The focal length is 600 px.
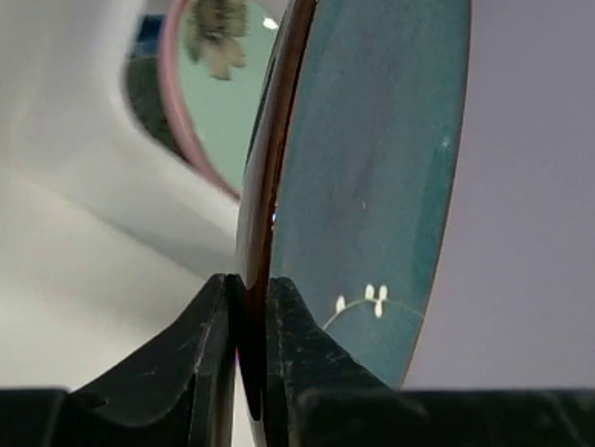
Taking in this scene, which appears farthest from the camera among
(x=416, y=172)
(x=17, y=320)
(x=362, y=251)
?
(x=17, y=320)

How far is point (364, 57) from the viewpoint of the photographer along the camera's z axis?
0.208 meters

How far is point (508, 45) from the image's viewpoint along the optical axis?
69.3 cm

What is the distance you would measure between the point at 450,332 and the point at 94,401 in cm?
71.8

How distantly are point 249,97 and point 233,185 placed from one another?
9.7cm

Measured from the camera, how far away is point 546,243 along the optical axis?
0.686m

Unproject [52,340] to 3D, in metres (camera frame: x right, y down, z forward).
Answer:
(-0.155, 0.074, 0.374)

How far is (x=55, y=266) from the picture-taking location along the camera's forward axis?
388 mm

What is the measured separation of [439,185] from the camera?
27.2 cm

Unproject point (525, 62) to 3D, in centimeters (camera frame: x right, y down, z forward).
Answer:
(25.8, -18.2, 68.5)

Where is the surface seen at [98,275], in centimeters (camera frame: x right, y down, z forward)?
(-14.0, 3.7, 41.7)

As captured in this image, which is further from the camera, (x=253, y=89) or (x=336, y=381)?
(x=253, y=89)

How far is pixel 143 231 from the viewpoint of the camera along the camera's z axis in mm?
425

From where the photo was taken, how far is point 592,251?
2.181 feet

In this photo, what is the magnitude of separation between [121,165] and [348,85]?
0.158 meters

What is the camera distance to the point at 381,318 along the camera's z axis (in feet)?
0.827

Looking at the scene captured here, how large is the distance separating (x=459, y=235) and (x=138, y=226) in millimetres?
440

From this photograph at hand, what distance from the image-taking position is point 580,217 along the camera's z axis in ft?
2.193

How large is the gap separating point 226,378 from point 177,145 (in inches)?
13.42

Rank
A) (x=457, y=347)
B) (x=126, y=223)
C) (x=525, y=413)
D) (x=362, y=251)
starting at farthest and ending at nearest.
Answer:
(x=457, y=347), (x=126, y=223), (x=362, y=251), (x=525, y=413)

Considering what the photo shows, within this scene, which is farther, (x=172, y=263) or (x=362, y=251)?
(x=172, y=263)

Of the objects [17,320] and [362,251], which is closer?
[362,251]

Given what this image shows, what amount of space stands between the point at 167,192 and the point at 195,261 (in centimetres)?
14.1
